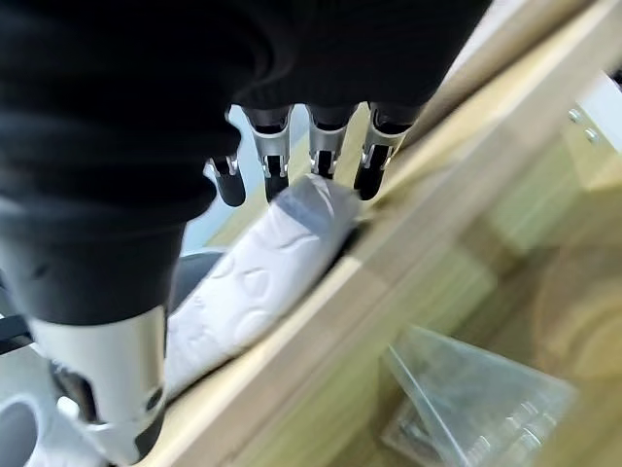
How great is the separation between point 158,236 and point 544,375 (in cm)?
29.7

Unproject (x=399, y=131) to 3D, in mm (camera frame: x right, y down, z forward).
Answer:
(42, -47, 123)

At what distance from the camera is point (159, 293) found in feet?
0.21

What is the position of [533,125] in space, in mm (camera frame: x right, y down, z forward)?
(97, -50, 126)

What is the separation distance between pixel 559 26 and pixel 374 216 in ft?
0.36

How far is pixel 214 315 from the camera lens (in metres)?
0.14

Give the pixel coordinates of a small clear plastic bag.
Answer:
(476, 410)

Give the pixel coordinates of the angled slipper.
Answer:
(262, 283)

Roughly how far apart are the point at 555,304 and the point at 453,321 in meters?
0.10

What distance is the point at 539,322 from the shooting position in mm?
280

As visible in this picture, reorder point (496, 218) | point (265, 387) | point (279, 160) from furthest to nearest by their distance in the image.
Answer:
1. point (496, 218)
2. point (279, 160)
3. point (265, 387)

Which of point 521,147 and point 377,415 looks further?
point 377,415

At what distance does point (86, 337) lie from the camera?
0.06 m

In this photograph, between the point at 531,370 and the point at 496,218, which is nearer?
the point at 531,370

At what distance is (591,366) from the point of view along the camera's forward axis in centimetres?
21.8

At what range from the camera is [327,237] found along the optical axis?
12.9 cm

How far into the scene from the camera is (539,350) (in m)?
0.26

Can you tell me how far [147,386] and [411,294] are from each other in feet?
1.06

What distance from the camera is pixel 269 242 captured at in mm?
133
